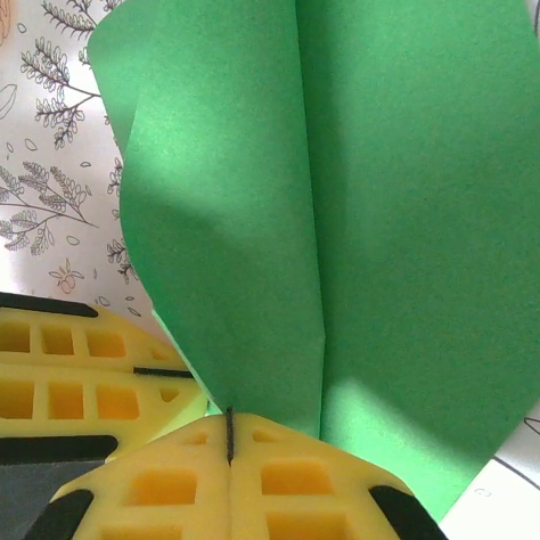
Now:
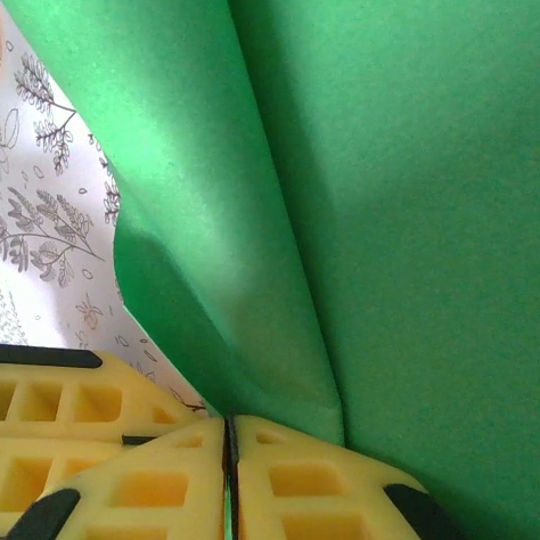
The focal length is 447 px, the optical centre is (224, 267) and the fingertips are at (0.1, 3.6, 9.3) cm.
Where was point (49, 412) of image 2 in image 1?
[65, 348]
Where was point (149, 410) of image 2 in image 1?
[148, 351]
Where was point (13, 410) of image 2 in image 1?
[34, 345]
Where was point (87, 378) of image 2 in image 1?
[89, 325]
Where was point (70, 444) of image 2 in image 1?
[93, 373]
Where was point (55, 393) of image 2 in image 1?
[65, 334]
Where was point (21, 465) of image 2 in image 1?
[57, 387]
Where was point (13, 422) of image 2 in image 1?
[37, 353]
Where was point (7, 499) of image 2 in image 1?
[56, 411]
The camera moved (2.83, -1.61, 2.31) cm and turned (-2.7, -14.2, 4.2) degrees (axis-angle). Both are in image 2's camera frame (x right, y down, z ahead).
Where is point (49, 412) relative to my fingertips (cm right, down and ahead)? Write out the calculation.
In image 1: (65, 348)
Lens distortion: small
Without the rotation = (65, 348) rotated by (2.7, 14.2, -4.2) degrees = (188, 330)
Shift in x = 188 - 49 = 139 px
Pixels from centre = 188 - 224 = -36 px
Depth = (focal length * move right - pixels from centre * move ahead) / shift = (447 * 2.83 - (-36) * 2.31) / 139 = (1265.01 - (-83.16)) / 139 = 1348.17 / 139 = 9.7 cm
Right of the camera = (x - centre x) * depth / focal length = (49 - 224) * 9.7 / 447 = -3.8 cm
Down from the camera = (y - centre y) * depth / focal length = (412 - 267) * 9.7 / 447 = 3.1 cm
Offset = (right, down, depth) - fingertips = (-3.8, 3.1, 9.7) - (0.1, 3.6, 9.3) = (-3.9, -0.5, 0.4) cm
Between the fingers? maybe
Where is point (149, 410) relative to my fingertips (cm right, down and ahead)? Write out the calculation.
In image 1: (148, 351)
Lens distortion: small
Without the rotation = (148, 351) rotated by (2.7, 14.2, -4.2) degrees = (265, 330)
Shift in x = 265 - 149 = 116 px
Pixels from centre = 265 - 224 = 41 px
Depth = (focal length * move right - pixels from centre * move ahead) / shift = (447 * 2.83 - 41 * 2.31) / 116 = (1265.01 - 94.71) / 116 = 1170.3 / 116 = 10.1 cm
Right of the camera = (x - centre x) * depth / focal length = (149 - 224) * 10.1 / 447 = -1.7 cm
Down from the camera = (y - centre y) * depth / focal length = (410 - 267) * 10.1 / 447 = 3.2 cm
Offset = (right, down, depth) - fingertips = (-1.7, 3.2, 10.1) - (0.1, 3.6, 9.3) = (-1.8, -0.4, 0.8) cm
Between the fingers? maybe
